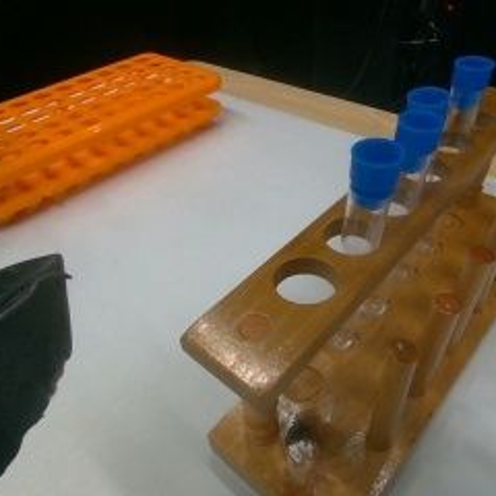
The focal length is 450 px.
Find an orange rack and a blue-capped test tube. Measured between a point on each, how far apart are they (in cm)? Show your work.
Orange rack: at (73, 129), depth ≈ 35.6 cm
Blue-capped test tube: at (377, 153), depth ≈ 14.6 cm
Difference in the image plane ≈ 18.8 cm
Depth difference = 35.6 - 14.6 = 21.0 cm
Total distance = sqrt(difference in the image plane^2 + depth difference^2) = sqrt(18.8^2 + 21.0^2) = 28.2 cm
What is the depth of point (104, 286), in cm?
28.6
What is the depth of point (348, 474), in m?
0.173
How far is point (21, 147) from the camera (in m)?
0.336
